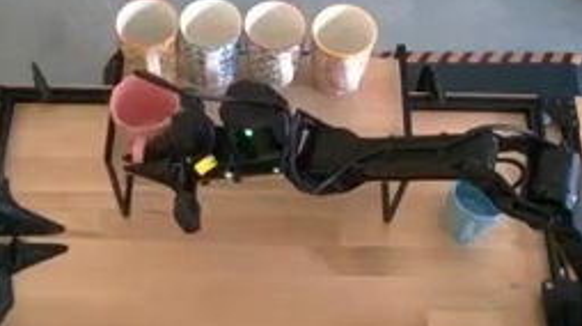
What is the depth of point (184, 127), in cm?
83.4
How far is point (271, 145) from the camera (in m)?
0.84
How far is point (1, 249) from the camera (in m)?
0.72
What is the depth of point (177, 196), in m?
0.86
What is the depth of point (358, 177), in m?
0.84
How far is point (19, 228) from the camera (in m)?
0.77
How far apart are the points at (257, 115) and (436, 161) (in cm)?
19.7
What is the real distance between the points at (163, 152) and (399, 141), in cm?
29.8
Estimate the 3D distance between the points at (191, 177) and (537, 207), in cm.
39.7
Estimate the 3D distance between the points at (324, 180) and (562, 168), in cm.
25.5
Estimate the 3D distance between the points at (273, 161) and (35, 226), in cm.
28.2
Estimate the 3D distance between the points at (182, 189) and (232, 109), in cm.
11.8
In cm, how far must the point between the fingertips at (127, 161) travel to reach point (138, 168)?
2.5
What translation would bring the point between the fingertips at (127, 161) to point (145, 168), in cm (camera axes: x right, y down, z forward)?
2.6, 1.0, -2.2
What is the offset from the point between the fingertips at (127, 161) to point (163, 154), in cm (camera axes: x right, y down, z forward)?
4.7, -0.9, -0.1
